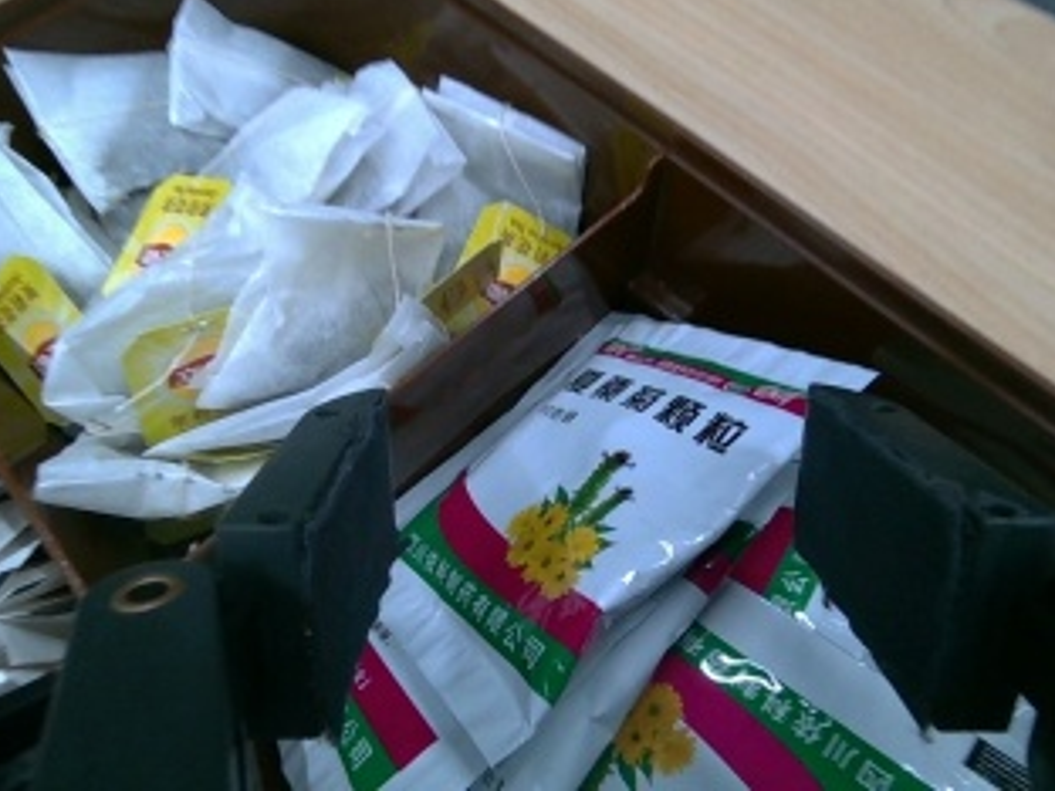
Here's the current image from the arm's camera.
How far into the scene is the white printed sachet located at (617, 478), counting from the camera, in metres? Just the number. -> 0.124
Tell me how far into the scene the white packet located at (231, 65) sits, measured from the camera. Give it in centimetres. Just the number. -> 17.7
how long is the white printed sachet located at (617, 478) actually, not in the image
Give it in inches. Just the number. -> 3.1
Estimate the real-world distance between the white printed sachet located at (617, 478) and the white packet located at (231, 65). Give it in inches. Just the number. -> 5.5
